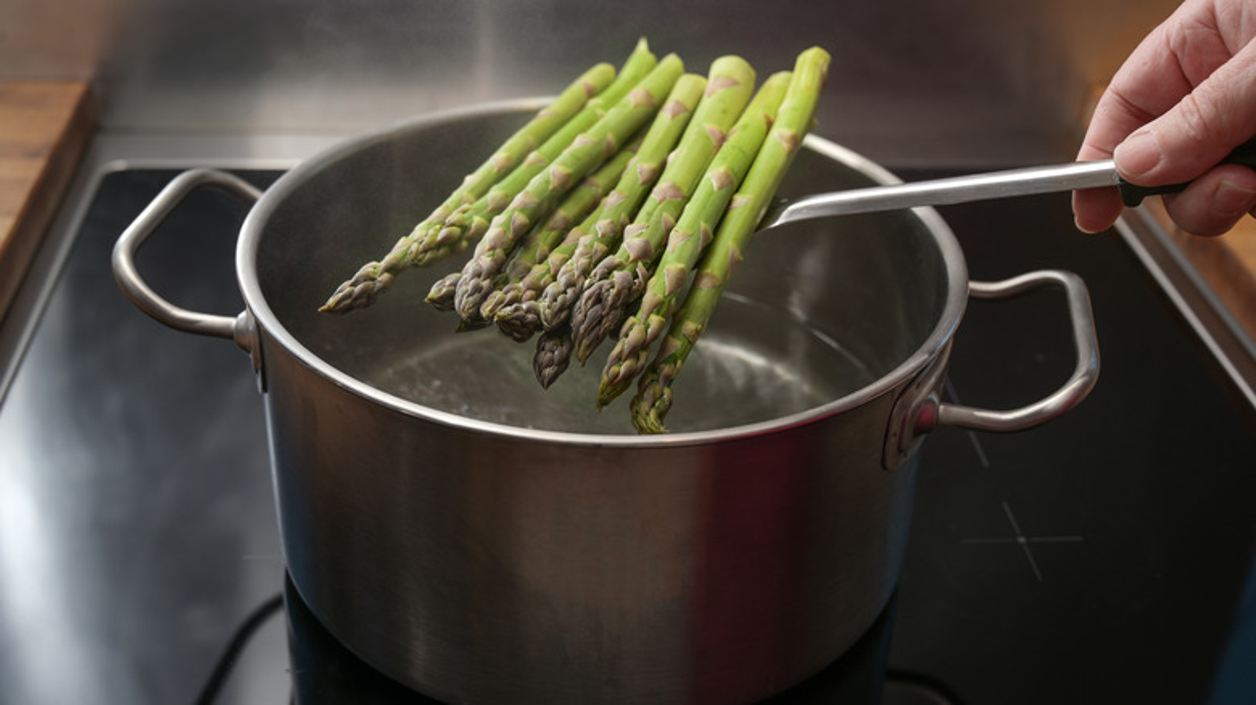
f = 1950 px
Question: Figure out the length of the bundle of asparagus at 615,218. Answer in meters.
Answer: 0.190 meters.

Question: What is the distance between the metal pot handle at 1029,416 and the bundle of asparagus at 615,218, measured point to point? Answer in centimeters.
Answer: 15.8 centimeters.

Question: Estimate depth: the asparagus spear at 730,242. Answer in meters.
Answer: 0.641 meters.

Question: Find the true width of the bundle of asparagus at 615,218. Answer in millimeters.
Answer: 93 millimeters.

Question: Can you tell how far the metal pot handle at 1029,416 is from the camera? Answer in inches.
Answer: 22.8 inches.

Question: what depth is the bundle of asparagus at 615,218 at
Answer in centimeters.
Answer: 65.4 centimeters.

